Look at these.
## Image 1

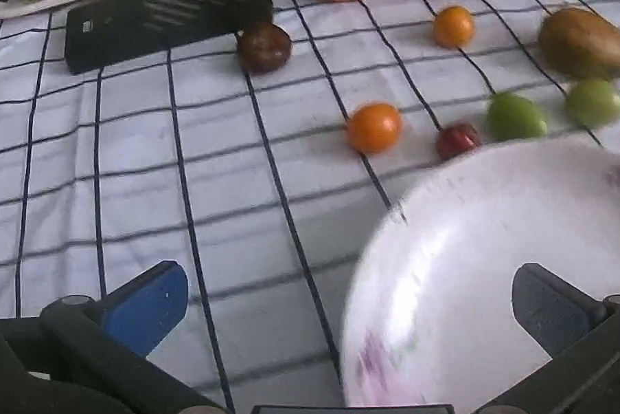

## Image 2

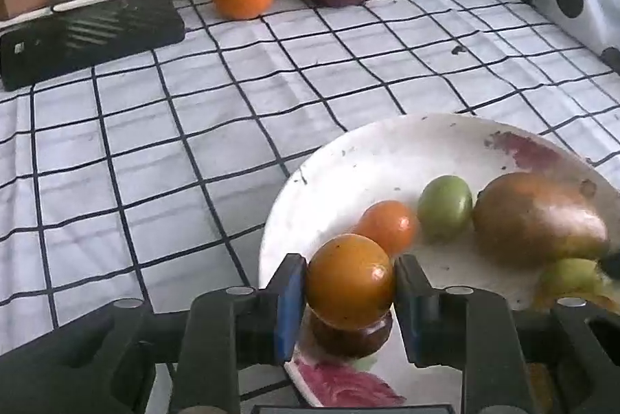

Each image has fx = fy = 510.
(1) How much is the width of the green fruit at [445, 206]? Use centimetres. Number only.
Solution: 2.7
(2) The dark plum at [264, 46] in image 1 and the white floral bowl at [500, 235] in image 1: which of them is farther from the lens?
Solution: dark plum
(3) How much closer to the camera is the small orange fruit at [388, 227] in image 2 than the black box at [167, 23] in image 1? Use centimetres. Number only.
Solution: 8.7
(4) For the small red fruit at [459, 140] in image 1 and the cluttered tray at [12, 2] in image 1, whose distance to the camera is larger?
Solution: cluttered tray
